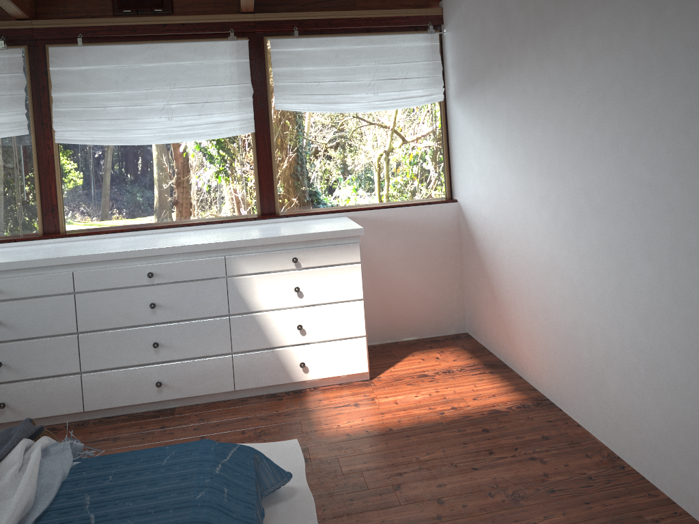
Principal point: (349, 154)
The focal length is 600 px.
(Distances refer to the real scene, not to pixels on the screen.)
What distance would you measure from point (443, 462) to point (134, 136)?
256 centimetres

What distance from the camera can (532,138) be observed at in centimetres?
300

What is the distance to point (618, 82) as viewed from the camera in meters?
2.29

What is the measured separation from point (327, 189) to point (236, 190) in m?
0.61

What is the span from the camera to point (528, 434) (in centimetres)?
269

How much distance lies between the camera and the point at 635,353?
2.30 m

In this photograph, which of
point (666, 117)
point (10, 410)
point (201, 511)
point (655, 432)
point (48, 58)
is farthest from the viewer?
point (48, 58)

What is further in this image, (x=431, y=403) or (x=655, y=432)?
(x=431, y=403)

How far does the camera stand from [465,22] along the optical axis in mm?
3753

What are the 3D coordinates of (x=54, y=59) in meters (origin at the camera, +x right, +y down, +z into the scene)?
(-1.82, -0.58, 3.67)

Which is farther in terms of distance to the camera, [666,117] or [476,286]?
[476,286]

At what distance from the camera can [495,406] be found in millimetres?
2979

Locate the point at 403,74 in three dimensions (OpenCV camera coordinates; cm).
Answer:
(36, -54, 406)

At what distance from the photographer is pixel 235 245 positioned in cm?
325

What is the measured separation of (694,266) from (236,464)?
5.67ft

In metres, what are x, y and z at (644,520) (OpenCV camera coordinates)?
(1.02, 1.27, 2.06)

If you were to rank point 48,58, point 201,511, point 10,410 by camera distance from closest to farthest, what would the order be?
point 201,511
point 10,410
point 48,58

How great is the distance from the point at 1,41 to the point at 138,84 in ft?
2.73

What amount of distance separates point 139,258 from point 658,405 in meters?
2.49

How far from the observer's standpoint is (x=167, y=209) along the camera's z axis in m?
3.87

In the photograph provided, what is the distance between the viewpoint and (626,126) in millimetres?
2262

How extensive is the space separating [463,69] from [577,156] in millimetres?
1379

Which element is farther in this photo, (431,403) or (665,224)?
(431,403)
